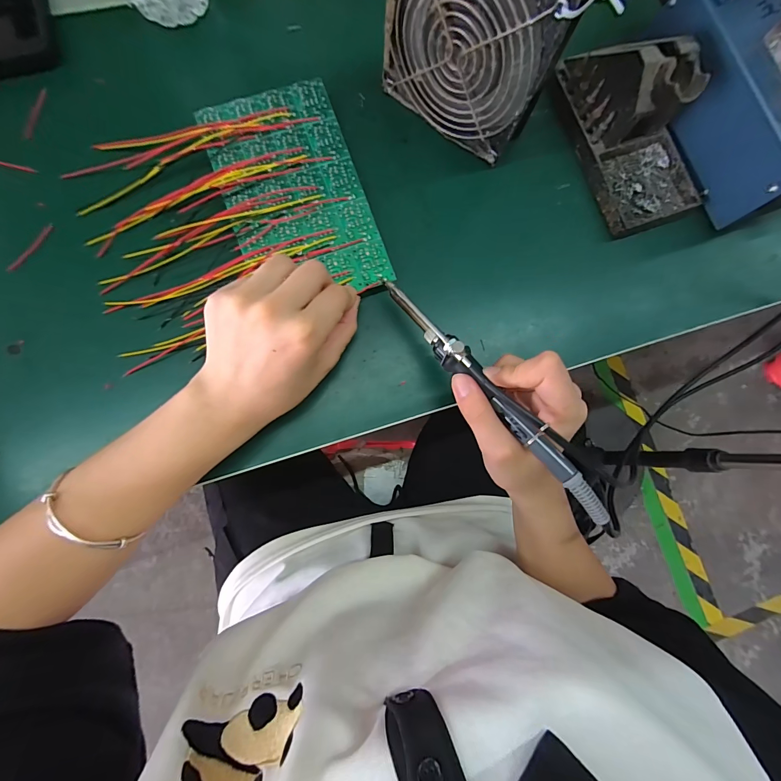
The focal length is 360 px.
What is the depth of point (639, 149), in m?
0.253
